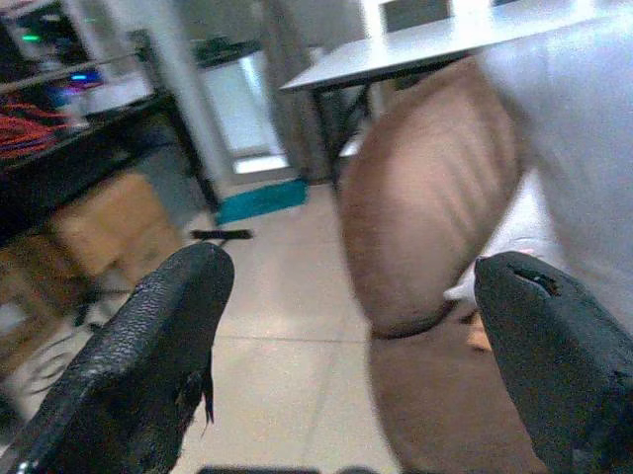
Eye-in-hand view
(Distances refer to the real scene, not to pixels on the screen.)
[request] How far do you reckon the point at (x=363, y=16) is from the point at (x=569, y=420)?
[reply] About 1.628 m.
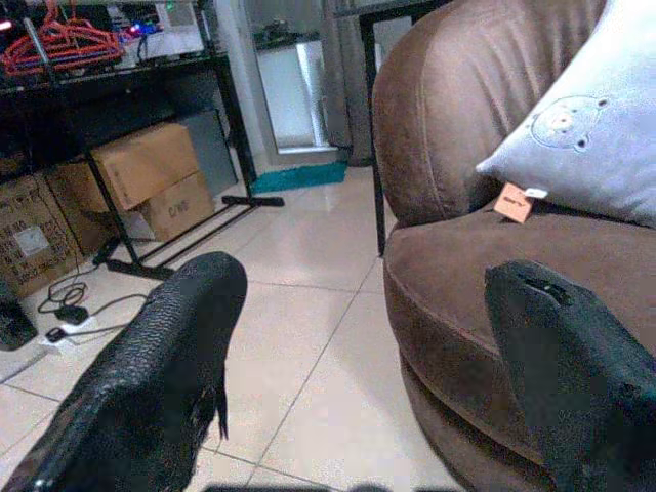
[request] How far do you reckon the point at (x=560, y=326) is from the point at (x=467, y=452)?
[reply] About 0.638 m.
